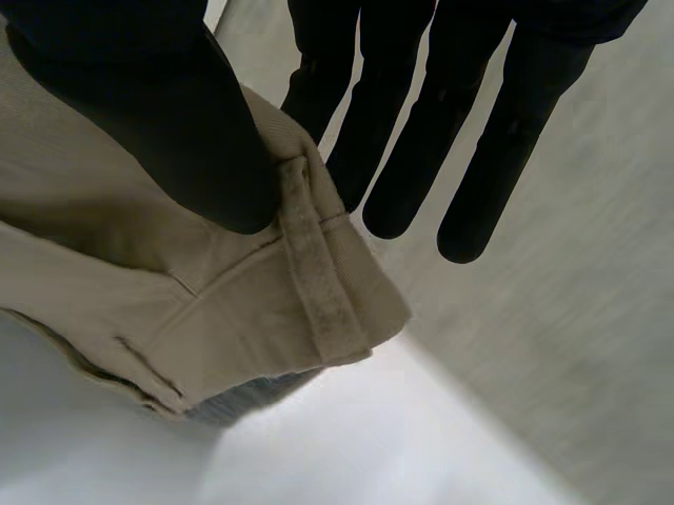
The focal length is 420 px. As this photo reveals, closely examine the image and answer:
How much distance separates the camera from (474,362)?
0.668 meters

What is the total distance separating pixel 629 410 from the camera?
56.0 centimetres

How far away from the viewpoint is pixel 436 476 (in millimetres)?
486

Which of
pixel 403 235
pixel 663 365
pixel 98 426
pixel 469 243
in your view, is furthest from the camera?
pixel 403 235

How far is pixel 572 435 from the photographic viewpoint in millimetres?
598

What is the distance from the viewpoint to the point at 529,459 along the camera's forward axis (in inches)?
24.83

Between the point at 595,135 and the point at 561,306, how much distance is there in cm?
24.4

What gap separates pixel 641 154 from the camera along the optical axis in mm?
538

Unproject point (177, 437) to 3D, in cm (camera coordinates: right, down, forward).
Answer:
(-13.4, 16.1, 35.3)

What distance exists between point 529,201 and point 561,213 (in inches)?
1.85

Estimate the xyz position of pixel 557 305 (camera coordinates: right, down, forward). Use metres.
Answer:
(0.326, 0.082, 0.600)

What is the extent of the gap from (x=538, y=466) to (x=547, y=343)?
0.192 meters

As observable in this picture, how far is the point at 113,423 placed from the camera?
1.092 feet

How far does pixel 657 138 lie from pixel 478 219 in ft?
1.863

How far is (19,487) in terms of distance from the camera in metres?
0.271

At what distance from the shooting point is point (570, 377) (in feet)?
1.955

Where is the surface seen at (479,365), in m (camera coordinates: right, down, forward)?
(0.235, 0.187, 0.664)

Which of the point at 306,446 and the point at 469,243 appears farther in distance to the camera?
the point at 306,446

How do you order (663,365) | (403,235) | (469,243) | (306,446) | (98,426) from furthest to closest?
(403,235) → (663,365) → (306,446) → (98,426) → (469,243)

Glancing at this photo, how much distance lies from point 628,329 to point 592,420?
0.461ft

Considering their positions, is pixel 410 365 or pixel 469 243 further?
pixel 410 365

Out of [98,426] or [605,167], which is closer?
[98,426]

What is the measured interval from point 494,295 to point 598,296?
0.457 feet
